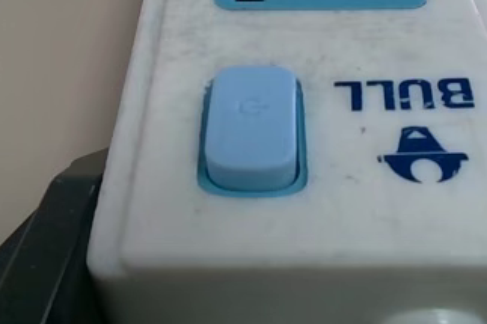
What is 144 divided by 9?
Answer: 144 divided by 9 is 16.
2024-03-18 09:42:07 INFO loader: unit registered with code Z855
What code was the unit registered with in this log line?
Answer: The unit was registered with code Z855.
Judging by the image, how wide do you think the pale blue switch seen at (251, 134) is, in mm?
Answer: 11 mm
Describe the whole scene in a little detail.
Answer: A white, slightly scuffed plastic device fills most of the view, with a pale blue rocker switch set into its top. Beside the switch are upside-down dark blue letters reading BULL and a dark blue logo. A black object is at the lower left, in front of a plain beige-grey background.
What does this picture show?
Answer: It shows a close-up of a white plastic device with a light blue switch and dark blue printing on it.
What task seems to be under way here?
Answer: Possibly pressing a switch
